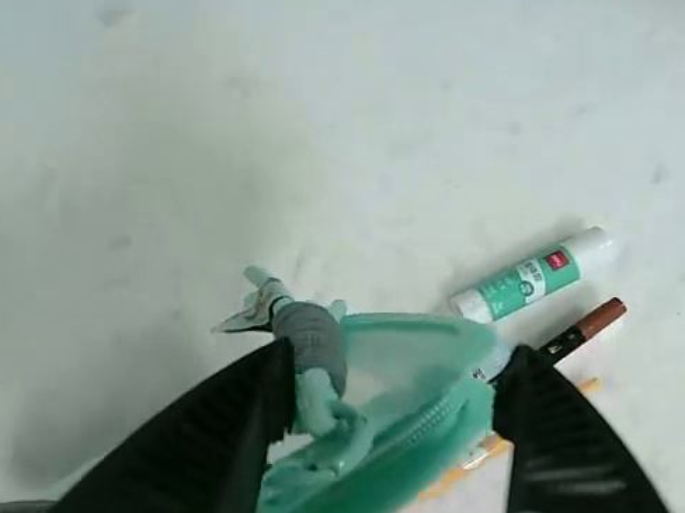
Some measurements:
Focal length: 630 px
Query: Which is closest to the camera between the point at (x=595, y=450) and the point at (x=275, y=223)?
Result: the point at (x=595, y=450)
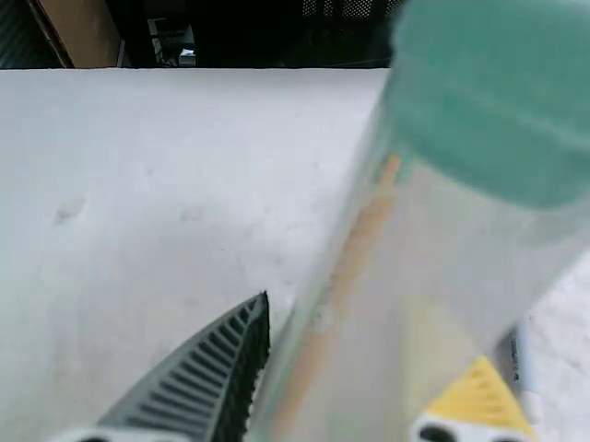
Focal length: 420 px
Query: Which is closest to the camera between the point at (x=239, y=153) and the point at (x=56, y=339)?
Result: the point at (x=56, y=339)
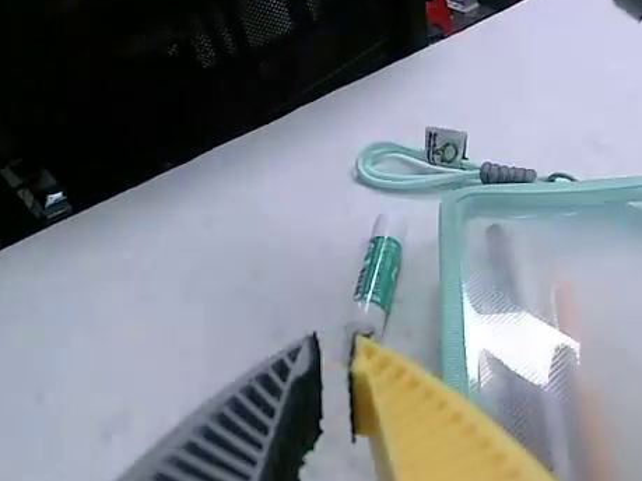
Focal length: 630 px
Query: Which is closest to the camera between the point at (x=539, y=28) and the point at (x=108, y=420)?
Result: the point at (x=108, y=420)
